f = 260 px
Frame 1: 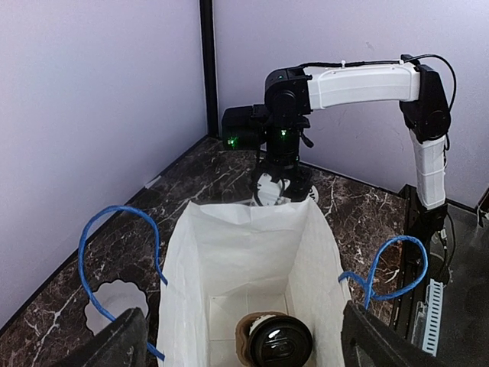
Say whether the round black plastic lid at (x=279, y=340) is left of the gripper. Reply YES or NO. NO
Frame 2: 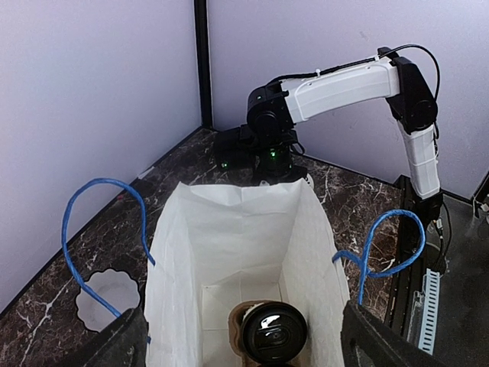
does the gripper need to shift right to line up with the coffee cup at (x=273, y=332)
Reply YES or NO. YES
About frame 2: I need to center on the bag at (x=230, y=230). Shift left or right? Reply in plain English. To line up with the bag at (x=230, y=230), the gripper must shift left.
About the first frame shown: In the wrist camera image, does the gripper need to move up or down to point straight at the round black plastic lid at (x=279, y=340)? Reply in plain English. To line up on the round black plastic lid at (x=279, y=340), the camera view shows the gripper should go down.
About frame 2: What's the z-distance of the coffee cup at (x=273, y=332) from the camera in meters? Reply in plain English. Looking through the camera, the coffee cup at (x=273, y=332) is about 0.289 meters away.
